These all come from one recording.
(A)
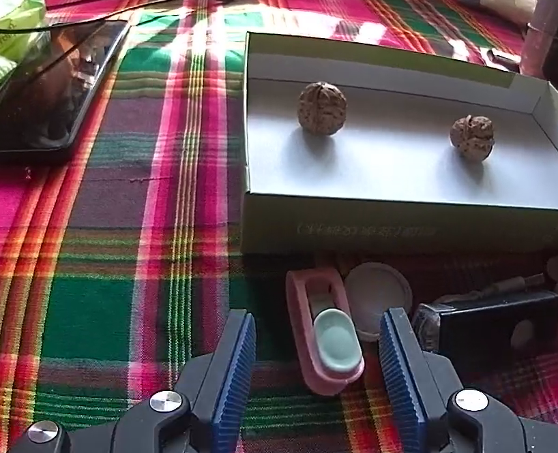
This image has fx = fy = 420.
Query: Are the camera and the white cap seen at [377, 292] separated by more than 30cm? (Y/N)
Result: N.
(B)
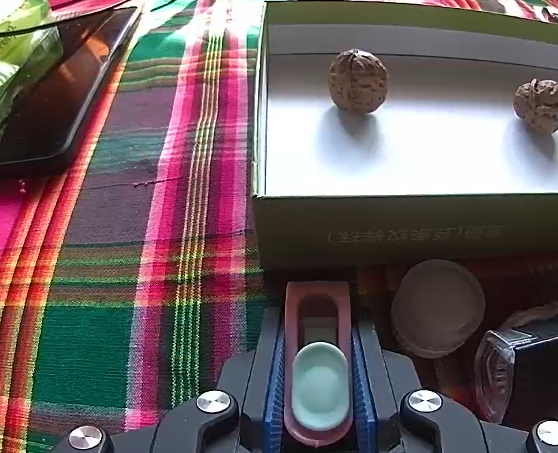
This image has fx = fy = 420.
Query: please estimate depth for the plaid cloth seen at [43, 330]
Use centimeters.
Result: Approximately 13.1cm.
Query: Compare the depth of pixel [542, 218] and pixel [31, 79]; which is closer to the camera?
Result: Pixel [542, 218].
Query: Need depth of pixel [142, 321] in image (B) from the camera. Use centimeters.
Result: Approximately 13.3cm.
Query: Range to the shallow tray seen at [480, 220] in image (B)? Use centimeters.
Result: Approximately 12.1cm.
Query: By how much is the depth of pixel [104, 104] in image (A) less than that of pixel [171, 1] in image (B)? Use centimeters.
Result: 6.0cm.
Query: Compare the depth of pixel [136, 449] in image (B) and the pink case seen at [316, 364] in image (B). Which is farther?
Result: The pink case seen at [316, 364] in image (B).
